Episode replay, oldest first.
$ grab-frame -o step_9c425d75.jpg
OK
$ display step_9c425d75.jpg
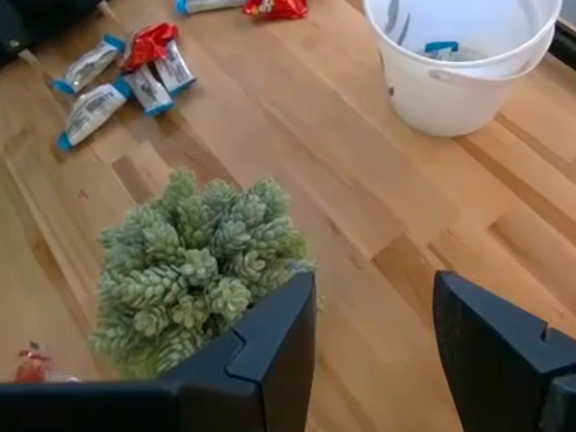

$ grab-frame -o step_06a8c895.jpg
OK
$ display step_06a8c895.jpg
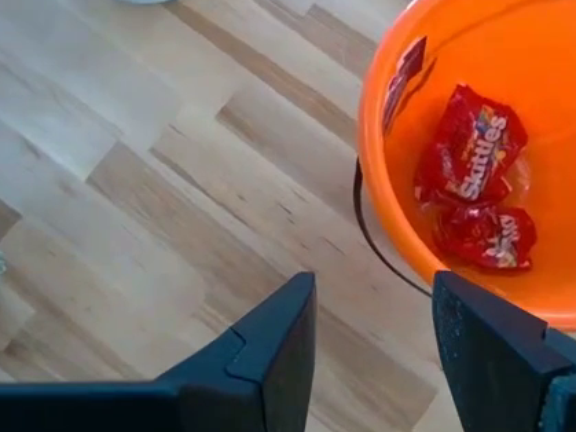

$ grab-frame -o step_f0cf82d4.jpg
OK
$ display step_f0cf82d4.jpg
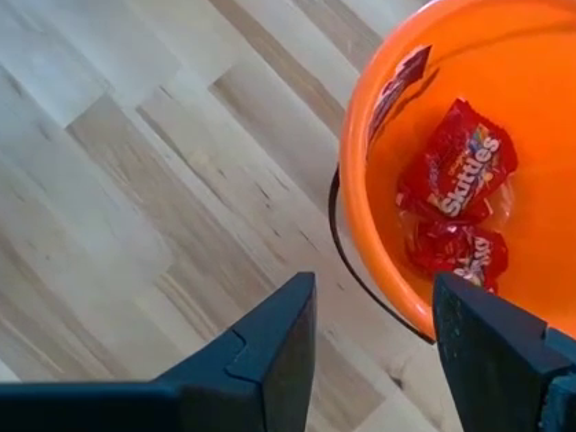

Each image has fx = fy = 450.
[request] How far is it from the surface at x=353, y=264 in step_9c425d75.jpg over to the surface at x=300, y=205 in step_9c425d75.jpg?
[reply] 8cm
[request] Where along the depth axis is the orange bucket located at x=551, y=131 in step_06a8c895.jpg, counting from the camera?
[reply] 27cm
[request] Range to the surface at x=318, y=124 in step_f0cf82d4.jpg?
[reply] 32cm
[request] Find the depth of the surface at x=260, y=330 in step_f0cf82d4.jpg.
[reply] 7cm
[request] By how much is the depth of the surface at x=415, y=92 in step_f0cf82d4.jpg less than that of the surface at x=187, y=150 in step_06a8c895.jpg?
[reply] 7cm
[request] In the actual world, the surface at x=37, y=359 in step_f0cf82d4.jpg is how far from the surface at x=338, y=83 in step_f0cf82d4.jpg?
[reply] 28cm
